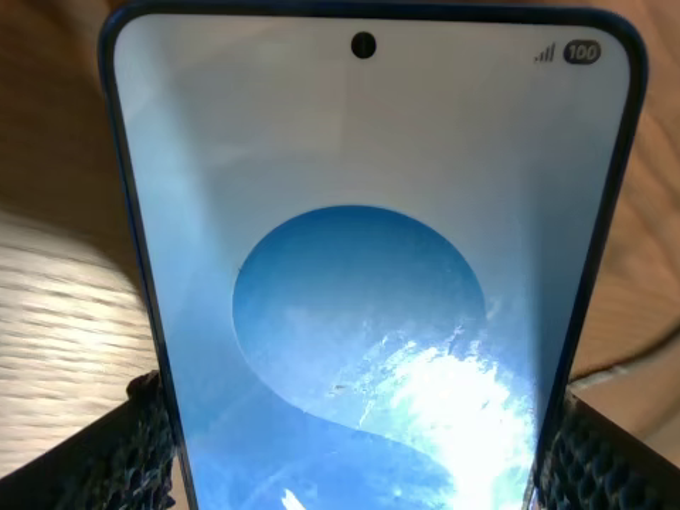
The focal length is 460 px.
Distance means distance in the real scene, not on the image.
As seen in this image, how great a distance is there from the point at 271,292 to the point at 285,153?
2.4 centimetres

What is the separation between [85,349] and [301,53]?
88mm

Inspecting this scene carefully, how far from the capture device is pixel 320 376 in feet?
0.279

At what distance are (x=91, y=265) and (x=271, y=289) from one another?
47mm

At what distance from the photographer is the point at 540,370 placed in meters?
0.081

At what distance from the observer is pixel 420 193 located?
7.1 cm

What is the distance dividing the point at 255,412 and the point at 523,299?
5.4cm

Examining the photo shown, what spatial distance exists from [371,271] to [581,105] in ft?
0.131

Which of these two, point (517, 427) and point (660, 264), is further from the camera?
point (660, 264)

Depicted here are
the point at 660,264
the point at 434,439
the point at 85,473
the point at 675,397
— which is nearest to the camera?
the point at 85,473

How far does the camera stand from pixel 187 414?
0.090 m

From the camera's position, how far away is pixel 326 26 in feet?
0.208

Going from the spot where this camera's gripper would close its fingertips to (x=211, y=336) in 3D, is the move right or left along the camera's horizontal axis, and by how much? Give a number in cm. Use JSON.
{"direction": "left", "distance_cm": 2.7}

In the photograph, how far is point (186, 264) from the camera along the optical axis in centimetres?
7.9

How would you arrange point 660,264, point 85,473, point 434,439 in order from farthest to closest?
point 660,264
point 434,439
point 85,473

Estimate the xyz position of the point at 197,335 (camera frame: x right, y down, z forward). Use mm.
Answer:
(-25, 14, 84)

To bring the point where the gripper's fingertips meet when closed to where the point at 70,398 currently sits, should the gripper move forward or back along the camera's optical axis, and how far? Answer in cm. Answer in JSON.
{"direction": "forward", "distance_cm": 2.3}

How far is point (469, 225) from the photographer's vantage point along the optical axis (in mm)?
72

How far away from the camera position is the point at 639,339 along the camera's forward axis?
0.242 metres

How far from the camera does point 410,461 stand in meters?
0.091

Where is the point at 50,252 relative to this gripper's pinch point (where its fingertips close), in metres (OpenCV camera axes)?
(-0.063, -0.034, 0.001)

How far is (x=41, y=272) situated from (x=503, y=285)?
91mm

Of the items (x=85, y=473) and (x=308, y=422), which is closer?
(x=85, y=473)

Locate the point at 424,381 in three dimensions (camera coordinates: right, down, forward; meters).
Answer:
(0.016, 0.023, 0.084)

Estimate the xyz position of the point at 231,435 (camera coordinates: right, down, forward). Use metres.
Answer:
(-0.021, 0.036, 0.091)

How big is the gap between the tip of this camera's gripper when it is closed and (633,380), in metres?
0.258

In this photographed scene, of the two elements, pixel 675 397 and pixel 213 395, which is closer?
pixel 213 395
